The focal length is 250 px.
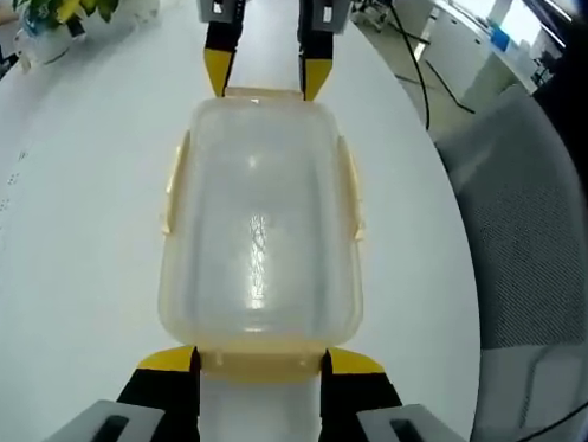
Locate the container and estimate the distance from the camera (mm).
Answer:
[262, 236], 187 mm

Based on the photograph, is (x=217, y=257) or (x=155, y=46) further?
(x=155, y=46)

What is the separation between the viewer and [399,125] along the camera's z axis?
30.4cm

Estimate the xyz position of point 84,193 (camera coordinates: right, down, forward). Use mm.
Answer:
(-217, -32, 194)

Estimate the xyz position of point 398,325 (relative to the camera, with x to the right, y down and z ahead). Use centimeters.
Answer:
(9.6, 9.0, 19.7)

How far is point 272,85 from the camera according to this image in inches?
11.49

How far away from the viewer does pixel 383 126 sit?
0.295 meters

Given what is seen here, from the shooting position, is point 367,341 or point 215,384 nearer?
point 215,384

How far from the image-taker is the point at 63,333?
5.40 inches

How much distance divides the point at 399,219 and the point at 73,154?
382 millimetres

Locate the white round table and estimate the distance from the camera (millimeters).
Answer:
[66,236], 173 millimeters

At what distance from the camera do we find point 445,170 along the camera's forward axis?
0.310 meters

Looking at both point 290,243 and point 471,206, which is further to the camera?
point 471,206

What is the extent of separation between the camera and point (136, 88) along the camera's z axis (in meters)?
0.265

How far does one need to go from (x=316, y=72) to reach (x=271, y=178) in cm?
9.2

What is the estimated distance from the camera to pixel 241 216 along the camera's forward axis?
7.45 inches

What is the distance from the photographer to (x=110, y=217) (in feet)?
0.624

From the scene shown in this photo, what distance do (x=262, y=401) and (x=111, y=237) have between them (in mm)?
191

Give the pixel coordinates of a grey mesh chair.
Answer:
[544, 236]

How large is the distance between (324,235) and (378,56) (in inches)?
16.14
